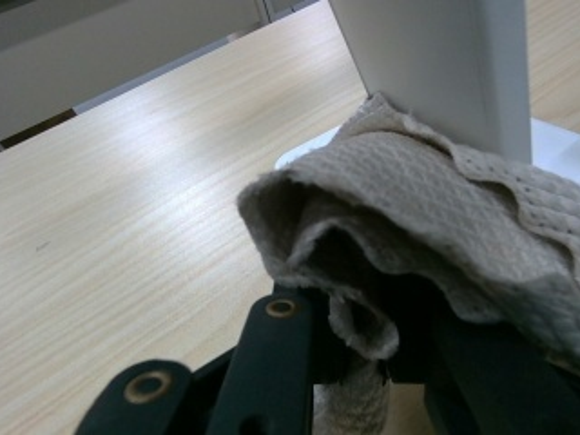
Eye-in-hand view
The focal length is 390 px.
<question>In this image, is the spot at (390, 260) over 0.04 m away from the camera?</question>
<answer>yes</answer>
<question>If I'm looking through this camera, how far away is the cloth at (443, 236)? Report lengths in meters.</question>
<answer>0.065 m</answer>
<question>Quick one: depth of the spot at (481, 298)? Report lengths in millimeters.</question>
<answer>66 mm</answer>
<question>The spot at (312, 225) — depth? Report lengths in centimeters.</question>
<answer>7.4 cm</answer>
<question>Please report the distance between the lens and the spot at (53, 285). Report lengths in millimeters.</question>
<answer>228 mm</answer>
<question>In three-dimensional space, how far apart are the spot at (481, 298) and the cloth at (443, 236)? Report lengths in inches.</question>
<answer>0.5 in</answer>
